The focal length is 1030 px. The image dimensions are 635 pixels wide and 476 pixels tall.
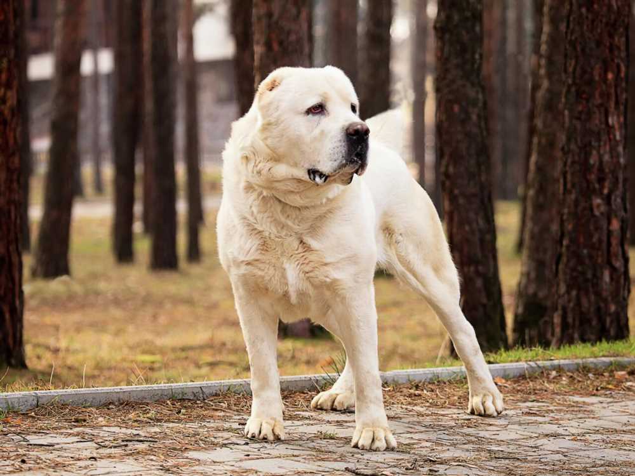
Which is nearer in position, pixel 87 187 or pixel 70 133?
pixel 70 133

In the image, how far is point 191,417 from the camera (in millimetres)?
5684

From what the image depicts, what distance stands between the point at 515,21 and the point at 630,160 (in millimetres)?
18215

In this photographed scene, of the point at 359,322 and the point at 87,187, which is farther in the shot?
the point at 87,187

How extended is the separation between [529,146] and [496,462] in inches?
440

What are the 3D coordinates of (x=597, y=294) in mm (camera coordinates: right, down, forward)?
(2367, 481, 8703)

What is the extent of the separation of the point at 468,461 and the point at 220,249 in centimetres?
167

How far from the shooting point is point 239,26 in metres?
13.8

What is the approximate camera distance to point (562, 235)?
8.82 metres

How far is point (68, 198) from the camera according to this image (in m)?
17.5

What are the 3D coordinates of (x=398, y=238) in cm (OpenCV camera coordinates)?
(48, 1, 614)

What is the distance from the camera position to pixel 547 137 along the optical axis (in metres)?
11.4

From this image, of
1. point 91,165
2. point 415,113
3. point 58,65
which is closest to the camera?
point 58,65

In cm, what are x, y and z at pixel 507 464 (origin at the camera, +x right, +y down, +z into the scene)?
(87, 104, 473)

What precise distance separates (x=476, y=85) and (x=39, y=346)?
5377 millimetres

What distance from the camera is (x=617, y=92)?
8648mm

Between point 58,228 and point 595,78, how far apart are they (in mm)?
11448

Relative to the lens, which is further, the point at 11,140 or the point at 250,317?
the point at 11,140

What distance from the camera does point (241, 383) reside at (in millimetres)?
6418

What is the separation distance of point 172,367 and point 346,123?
18.3 ft

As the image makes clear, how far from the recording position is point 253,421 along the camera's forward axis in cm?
524

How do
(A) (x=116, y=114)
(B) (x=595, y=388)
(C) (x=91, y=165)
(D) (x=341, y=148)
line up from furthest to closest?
(C) (x=91, y=165) → (A) (x=116, y=114) → (B) (x=595, y=388) → (D) (x=341, y=148)

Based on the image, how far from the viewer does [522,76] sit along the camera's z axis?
111 ft
